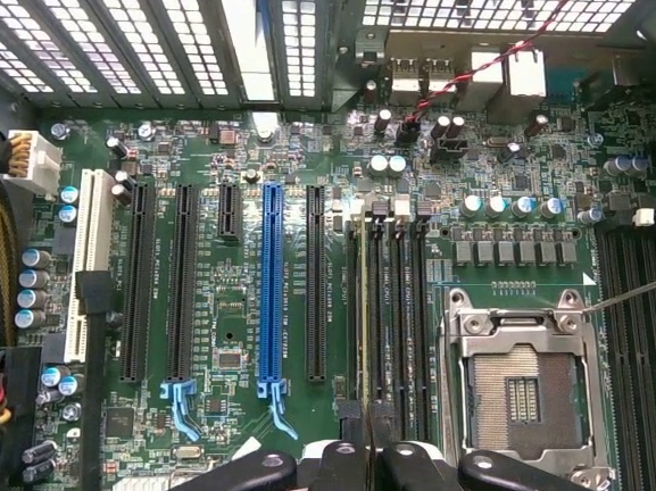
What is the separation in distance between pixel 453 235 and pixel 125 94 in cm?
17.1

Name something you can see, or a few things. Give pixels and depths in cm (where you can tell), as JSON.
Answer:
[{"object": "ram", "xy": [366, 318]}, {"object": "open processor socket", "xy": [522, 387], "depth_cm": 20.2}]

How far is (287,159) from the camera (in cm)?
22.3

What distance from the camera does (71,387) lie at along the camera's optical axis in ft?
0.629

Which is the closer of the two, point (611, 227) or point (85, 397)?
point (85, 397)

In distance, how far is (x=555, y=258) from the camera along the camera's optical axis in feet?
0.698

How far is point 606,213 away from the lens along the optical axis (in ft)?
0.727

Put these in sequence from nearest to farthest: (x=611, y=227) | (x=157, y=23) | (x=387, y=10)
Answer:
(x=157, y=23)
(x=387, y=10)
(x=611, y=227)

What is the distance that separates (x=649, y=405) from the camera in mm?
203

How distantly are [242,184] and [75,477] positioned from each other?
0.491 ft

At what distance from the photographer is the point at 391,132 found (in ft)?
0.748

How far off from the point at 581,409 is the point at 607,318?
0.045m

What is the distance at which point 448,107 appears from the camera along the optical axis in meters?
0.231

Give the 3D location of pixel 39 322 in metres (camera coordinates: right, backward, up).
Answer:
(-0.130, -0.201, -0.035)

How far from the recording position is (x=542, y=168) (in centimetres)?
22.7

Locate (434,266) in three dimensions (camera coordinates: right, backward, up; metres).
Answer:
(0.051, -0.215, -0.010)

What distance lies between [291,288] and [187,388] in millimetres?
63
